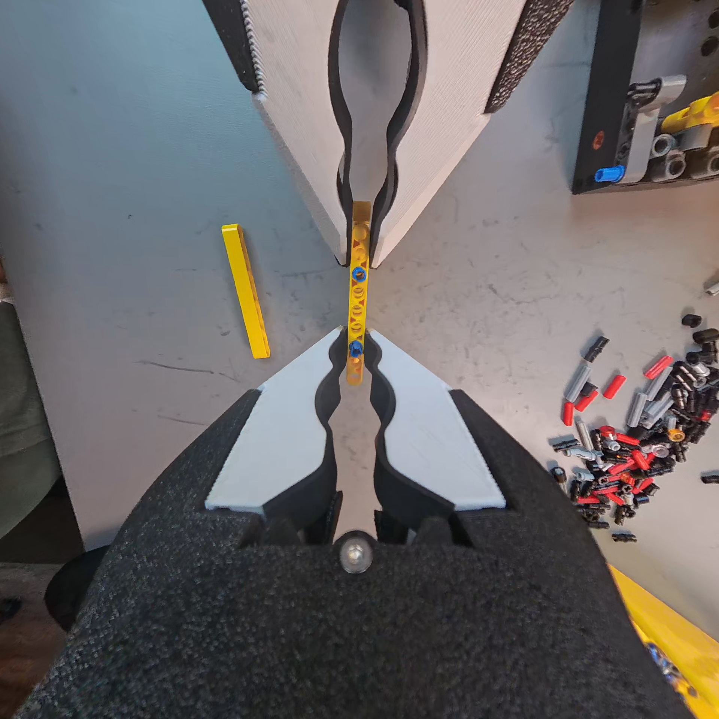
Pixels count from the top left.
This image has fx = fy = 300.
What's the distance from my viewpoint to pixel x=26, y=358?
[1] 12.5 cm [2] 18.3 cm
2
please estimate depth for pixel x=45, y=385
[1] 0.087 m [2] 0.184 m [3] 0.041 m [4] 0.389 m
2
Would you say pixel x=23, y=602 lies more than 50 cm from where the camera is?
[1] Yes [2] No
1
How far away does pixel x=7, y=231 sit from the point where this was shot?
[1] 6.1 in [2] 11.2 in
1
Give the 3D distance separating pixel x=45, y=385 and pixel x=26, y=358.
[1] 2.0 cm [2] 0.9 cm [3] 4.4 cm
1
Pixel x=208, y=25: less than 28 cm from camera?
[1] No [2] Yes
2
